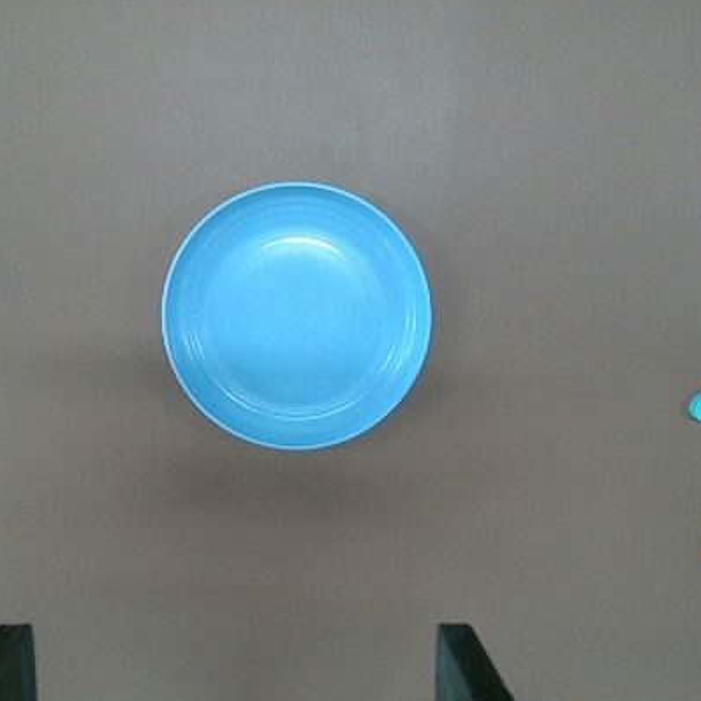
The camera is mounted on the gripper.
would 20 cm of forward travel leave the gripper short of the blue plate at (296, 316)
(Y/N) Y
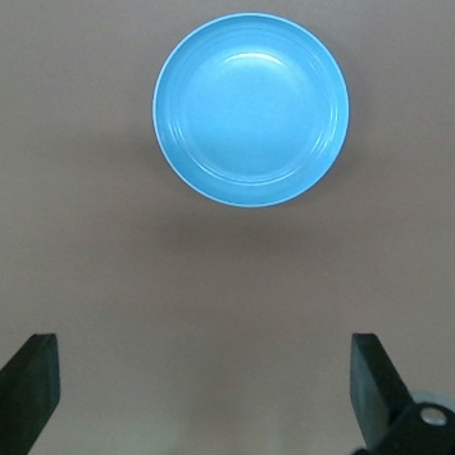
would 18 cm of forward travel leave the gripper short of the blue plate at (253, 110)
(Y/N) Y
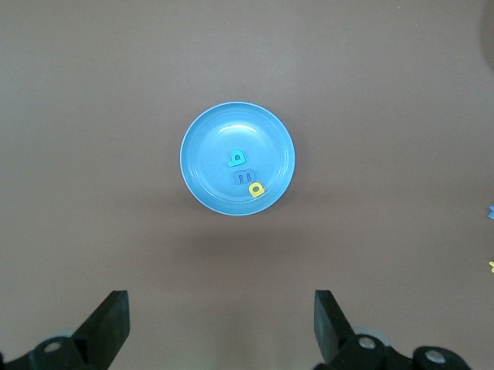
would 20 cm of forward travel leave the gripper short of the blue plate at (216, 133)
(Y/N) Y
